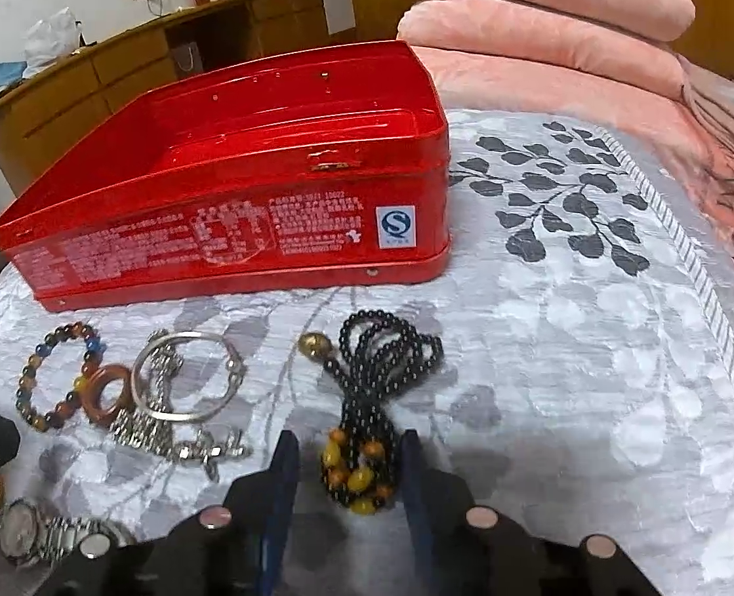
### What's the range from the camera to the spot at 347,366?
5.9 in

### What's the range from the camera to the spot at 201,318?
6.9 in

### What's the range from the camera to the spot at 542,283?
6.7 in

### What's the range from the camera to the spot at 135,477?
4.8 in

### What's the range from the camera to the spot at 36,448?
5.1 in

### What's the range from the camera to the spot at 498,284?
6.8 in

